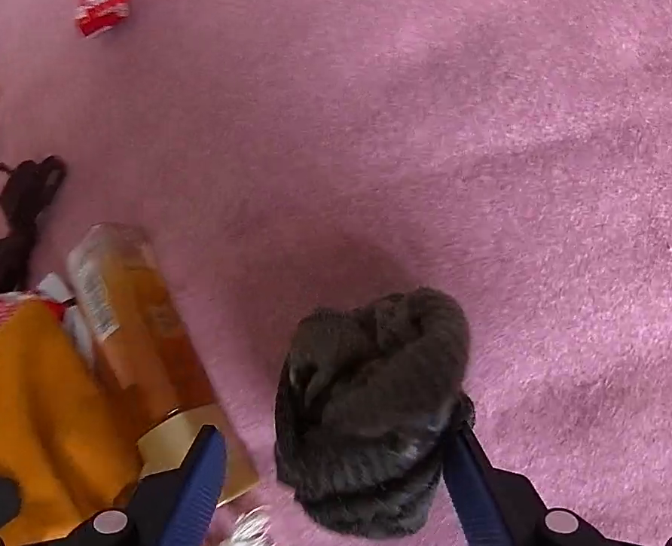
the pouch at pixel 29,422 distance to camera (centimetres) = 14.1
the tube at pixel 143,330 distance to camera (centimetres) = 15.5
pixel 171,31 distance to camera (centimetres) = 19.6
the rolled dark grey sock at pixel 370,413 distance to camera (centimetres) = 10.0
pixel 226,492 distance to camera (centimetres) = 15.1
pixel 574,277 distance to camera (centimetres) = 11.9
